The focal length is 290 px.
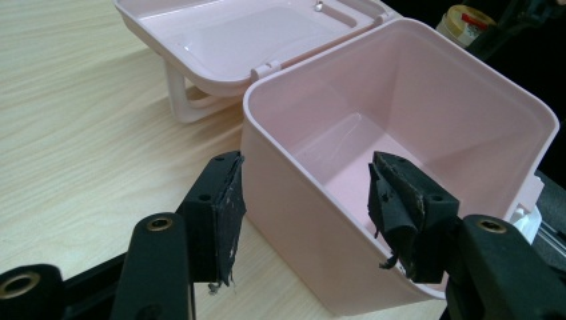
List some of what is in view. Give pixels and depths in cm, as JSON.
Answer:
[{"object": "lid", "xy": [255, 32], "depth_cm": 27.4}]

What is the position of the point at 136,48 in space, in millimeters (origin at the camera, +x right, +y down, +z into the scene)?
(-179, -137, 353)

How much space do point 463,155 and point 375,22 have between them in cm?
16.3

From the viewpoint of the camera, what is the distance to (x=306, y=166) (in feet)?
1.012

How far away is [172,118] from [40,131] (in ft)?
0.385

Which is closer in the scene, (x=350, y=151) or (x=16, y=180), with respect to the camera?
(x=16, y=180)

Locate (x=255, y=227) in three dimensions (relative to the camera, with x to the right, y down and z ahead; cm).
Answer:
(-2.4, 6.1, 26.1)

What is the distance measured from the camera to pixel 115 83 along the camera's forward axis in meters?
0.318

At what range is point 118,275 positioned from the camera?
0.217 ft

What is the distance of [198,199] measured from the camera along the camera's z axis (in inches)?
2.89

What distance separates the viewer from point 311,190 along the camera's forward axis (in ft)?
0.504

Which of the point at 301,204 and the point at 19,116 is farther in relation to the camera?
the point at 19,116

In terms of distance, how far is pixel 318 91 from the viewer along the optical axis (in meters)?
0.255

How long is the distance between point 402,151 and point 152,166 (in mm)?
278

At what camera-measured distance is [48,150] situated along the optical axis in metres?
0.260

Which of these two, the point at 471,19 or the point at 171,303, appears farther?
the point at 471,19

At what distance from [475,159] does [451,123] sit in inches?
1.69

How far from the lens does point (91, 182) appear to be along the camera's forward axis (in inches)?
9.96
